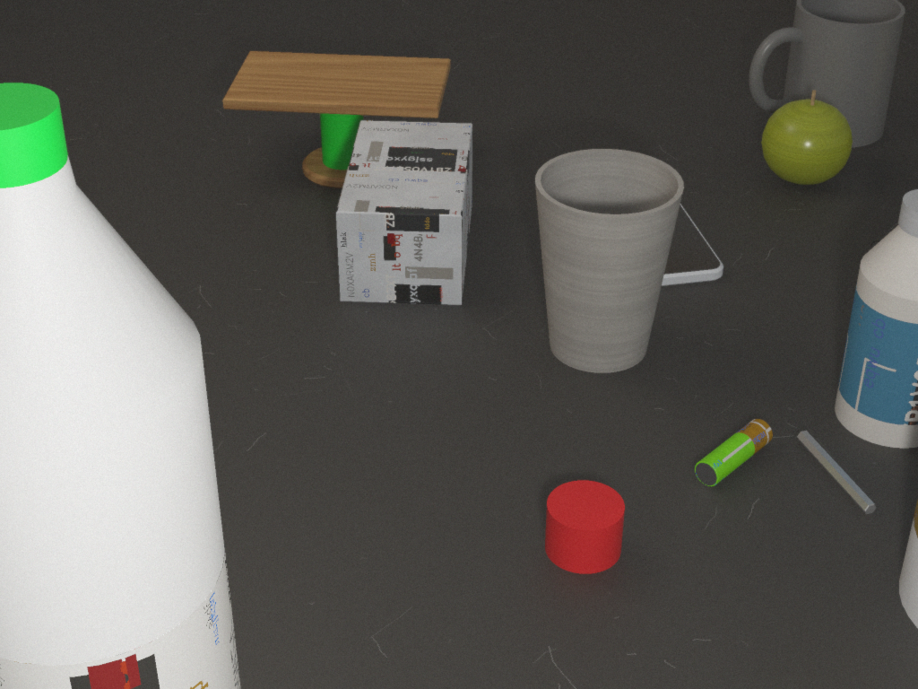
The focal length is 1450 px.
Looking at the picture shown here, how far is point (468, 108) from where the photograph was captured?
1.117 m

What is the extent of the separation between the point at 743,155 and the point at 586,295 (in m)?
0.316

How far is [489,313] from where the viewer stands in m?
0.872

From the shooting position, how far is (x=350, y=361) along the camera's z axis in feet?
2.720

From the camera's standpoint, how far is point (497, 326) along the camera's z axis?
86.0cm

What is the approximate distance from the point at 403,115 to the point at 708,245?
21.6 cm

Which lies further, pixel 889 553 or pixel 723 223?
pixel 723 223

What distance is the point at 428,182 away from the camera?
879mm

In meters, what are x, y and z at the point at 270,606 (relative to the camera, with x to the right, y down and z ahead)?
(-0.086, 0.119, 0.664)

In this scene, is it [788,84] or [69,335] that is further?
[788,84]

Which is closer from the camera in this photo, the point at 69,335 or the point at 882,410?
the point at 69,335

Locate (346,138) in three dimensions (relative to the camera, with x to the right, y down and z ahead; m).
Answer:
(-0.077, -0.141, 0.999)

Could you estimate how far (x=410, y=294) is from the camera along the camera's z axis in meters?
0.876

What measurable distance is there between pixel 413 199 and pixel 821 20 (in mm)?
351

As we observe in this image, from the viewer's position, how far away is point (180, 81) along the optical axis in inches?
45.60

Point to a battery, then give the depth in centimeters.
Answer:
(733, 452), 73.8 centimeters

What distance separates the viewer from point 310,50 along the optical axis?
121.1cm

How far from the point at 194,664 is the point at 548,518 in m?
0.263

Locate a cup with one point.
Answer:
(604, 252)
